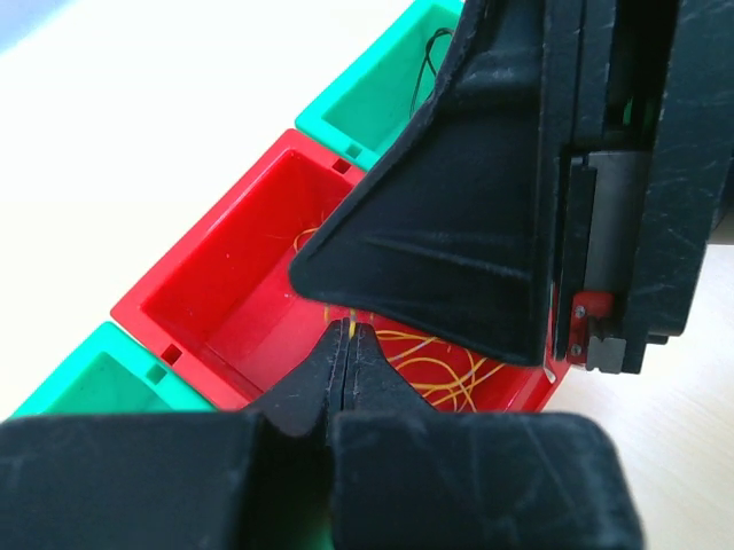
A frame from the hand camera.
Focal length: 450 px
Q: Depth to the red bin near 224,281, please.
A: about 23.3cm
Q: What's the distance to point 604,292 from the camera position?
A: about 9.0cm
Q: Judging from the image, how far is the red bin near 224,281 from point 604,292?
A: about 18.9cm
